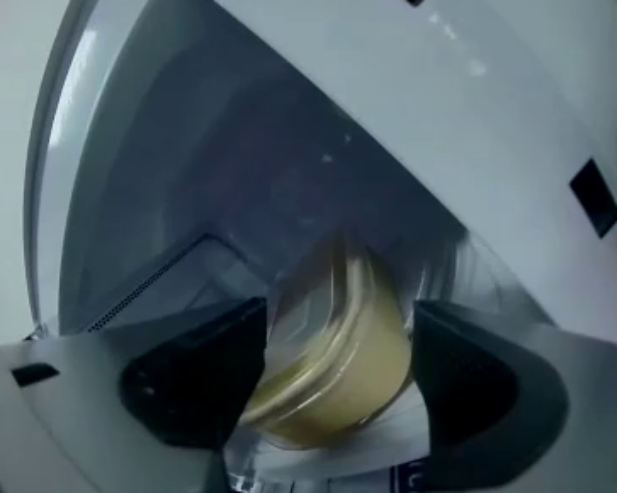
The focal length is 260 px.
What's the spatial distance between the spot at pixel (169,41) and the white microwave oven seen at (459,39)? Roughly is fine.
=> 81 millimetres
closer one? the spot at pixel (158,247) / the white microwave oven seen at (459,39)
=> the white microwave oven seen at (459,39)
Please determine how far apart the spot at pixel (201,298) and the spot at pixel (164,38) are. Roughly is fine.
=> 343 millimetres
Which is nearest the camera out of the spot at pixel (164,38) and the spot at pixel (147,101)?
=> the spot at pixel (164,38)
